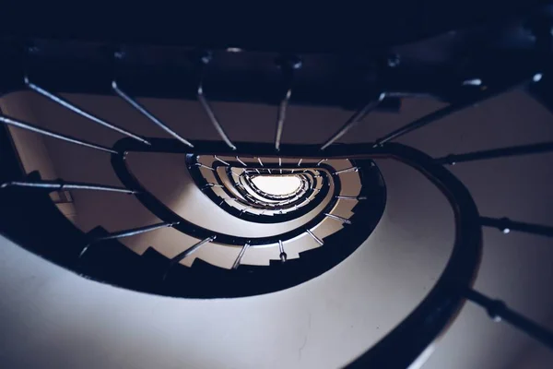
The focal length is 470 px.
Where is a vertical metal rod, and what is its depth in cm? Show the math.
Location: (448, 112)
Endpoints: (374, 145), (531, 78)
Apparent size = √((531 − 374)² + (145 − 78)²) = 171 px
True size ≈ 50.0 cm
Depth = focal length × true size / apparent size = 470 × 50.0 / 171 = 137.4 cm
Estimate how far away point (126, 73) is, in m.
1.40
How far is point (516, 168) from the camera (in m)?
1.56
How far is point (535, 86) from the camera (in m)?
1.26
